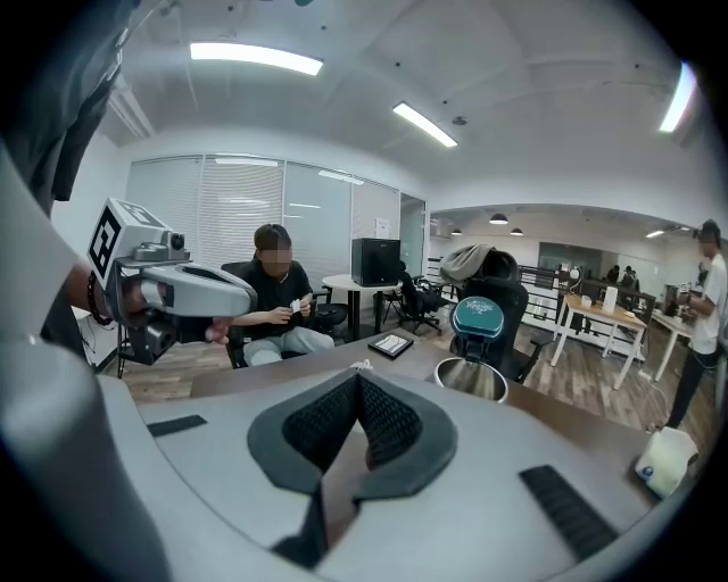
(1) The spot at column 482, row 166 is how far from the camera?
Solution: 255 cm
(2) What depth does the camera see the kettle at pixel column 471, row 377 at?
Solution: 19 cm
(3) How much more distant from the viewpoint is the spot at column 454, row 166 than the spot at column 201, row 260?
Solution: 133 cm
(4) Let me check the distance from the kettle at pixel column 471, row 377 to the spot at column 519, row 289.
Solution: 75 cm
(5) How far from the camera would you say the spot at column 241, row 219 is?
Solution: 187 cm
